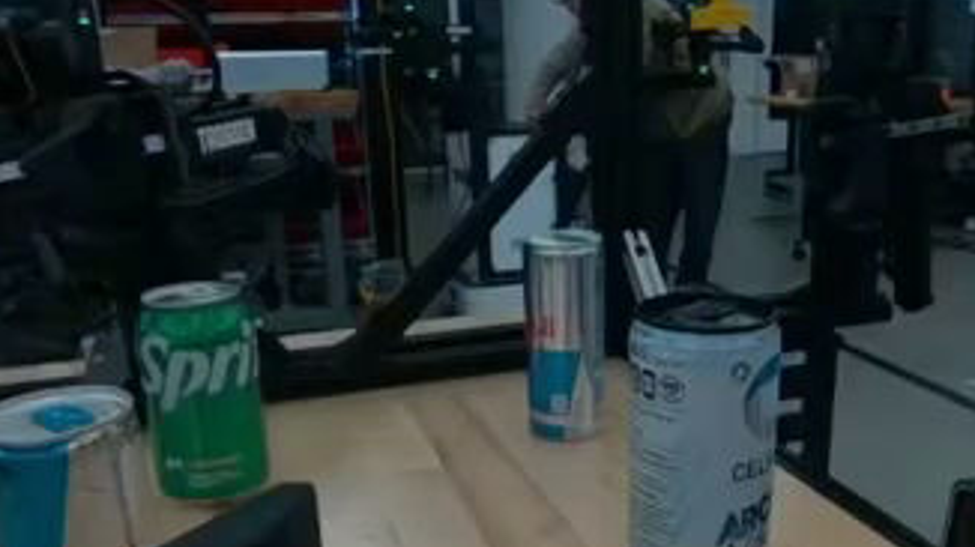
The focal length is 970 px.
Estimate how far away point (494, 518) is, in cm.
55.7
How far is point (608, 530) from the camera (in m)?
0.54
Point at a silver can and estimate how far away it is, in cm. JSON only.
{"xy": [55, 437], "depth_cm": 32.5}
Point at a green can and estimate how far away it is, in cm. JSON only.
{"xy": [195, 318], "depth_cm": 52.9}
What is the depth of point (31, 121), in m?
0.53
